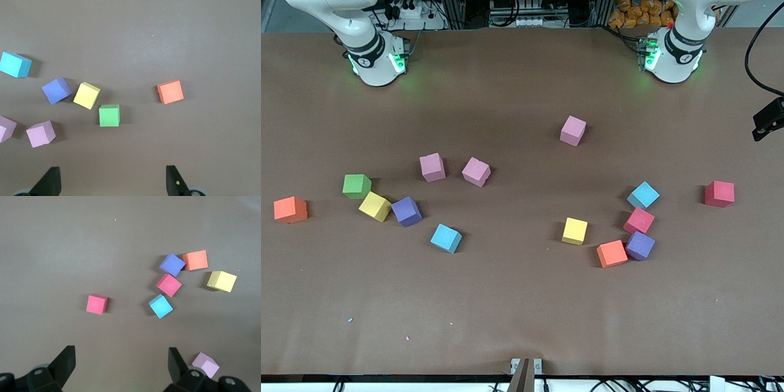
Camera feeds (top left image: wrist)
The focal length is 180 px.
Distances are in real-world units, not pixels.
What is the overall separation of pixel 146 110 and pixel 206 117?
0.21 metres

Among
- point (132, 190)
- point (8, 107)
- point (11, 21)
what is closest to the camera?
point (11, 21)

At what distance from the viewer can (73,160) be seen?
647 millimetres

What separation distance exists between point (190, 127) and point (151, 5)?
0.42 m

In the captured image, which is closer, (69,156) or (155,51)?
(155,51)

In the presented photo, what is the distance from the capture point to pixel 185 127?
63.5 cm

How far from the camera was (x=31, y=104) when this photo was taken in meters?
0.61

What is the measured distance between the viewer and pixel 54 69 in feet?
1.95

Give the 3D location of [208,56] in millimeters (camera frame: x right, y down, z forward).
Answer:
(256, -136, 597)

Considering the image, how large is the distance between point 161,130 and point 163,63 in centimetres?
23.2

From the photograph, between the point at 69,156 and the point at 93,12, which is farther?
the point at 69,156

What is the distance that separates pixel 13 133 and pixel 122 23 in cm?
54.1

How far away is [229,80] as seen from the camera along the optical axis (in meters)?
0.61

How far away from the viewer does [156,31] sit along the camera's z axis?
582 mm

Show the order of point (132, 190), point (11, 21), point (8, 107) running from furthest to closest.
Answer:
point (132, 190)
point (8, 107)
point (11, 21)

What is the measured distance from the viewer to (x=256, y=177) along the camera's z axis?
671 millimetres

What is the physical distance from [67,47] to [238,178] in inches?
30.51

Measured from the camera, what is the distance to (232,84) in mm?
613

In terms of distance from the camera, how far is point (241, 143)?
0.65 meters

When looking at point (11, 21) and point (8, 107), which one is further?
point (8, 107)

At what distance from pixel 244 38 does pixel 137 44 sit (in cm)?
34.6

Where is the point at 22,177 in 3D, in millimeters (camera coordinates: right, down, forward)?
(-408, 301, 654)

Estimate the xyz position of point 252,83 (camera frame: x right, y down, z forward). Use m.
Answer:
(0.410, -0.048, 0.614)
